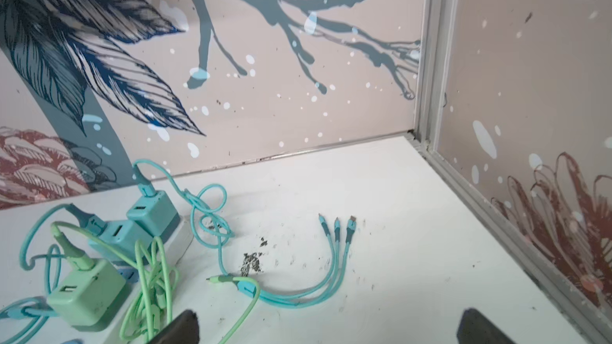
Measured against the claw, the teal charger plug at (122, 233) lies left.
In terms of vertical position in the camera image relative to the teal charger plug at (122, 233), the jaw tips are further down.
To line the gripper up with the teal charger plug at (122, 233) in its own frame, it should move 20.1 cm to the left and 7.8 cm down.
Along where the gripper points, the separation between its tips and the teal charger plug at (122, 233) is 14.5 cm.
